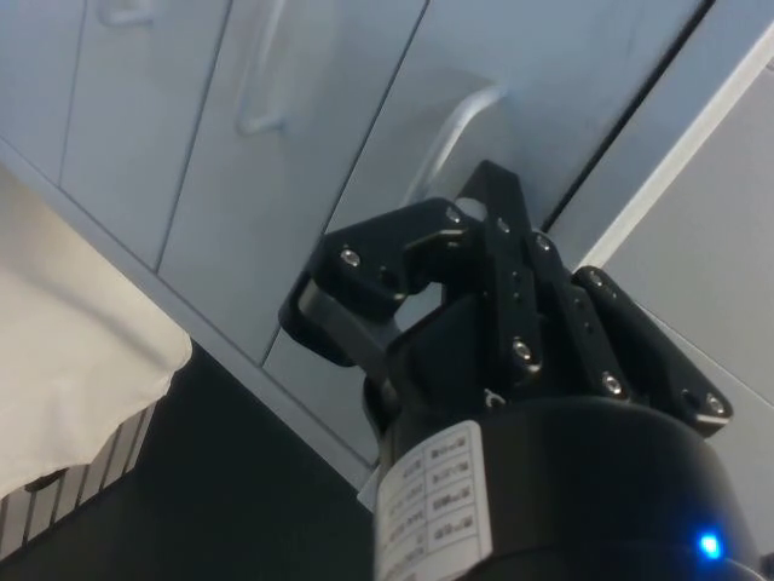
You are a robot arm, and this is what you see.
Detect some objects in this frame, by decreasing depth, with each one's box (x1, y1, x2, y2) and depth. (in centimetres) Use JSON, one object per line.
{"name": "white cloth", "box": [0, 166, 191, 497], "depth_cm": 73.8}
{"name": "gray cabinet", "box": [0, 0, 85, 183], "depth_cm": 36.2}
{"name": "gray cabinet", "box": [62, 0, 229, 268], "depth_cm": 33.0}
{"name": "gray cabinet", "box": [160, 0, 423, 362], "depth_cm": 28.6}
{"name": "gray cabinet", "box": [265, 0, 698, 460], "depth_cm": 23.1}

